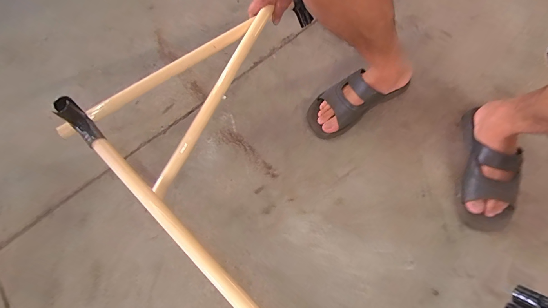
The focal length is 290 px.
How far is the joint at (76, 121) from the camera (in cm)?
55.2
